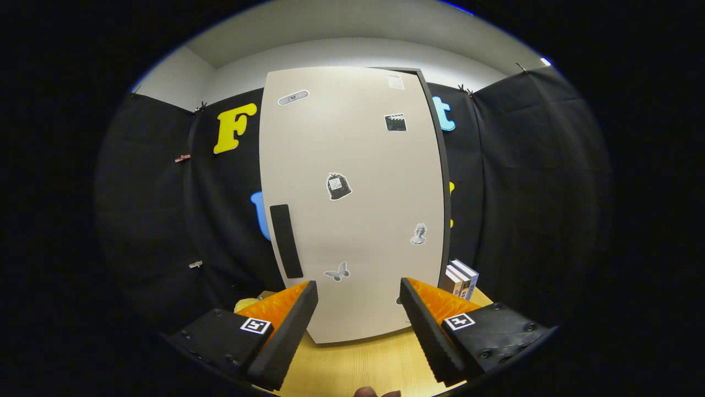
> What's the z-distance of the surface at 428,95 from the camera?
About 31.2 cm
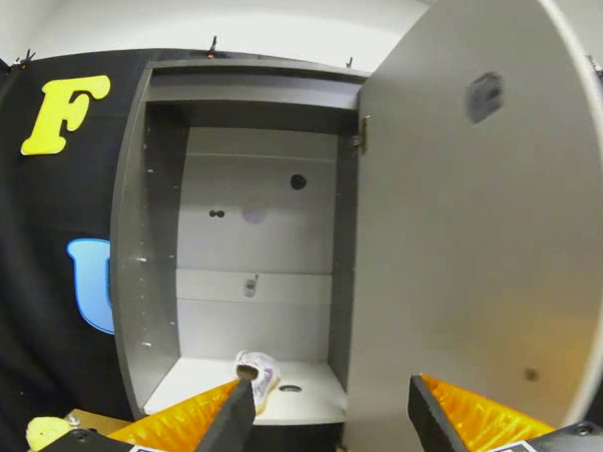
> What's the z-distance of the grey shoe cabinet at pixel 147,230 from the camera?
About 50.4 cm
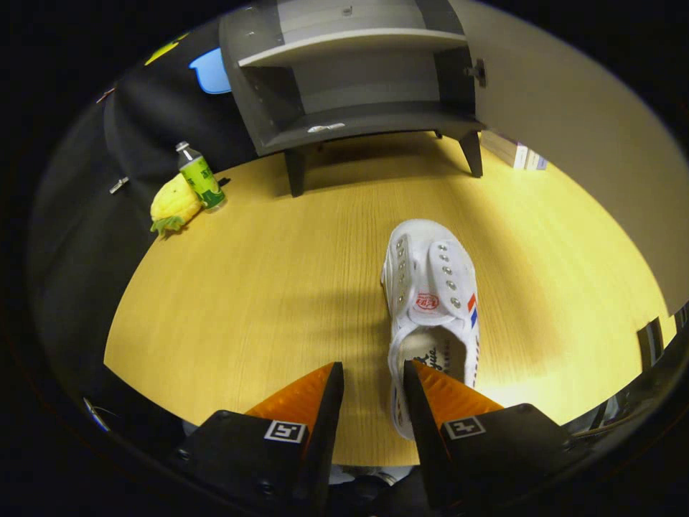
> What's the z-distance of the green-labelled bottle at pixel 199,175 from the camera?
About 40.9 cm
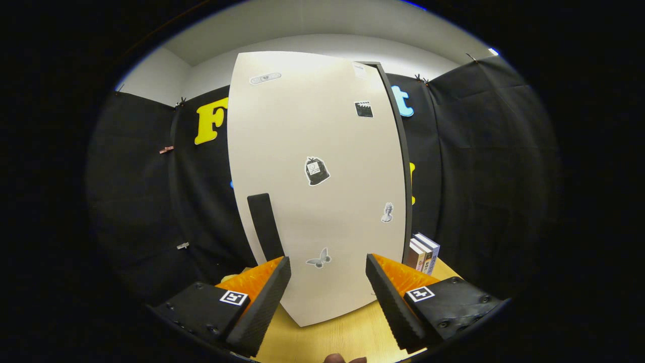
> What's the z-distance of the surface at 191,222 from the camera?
About 74.2 cm
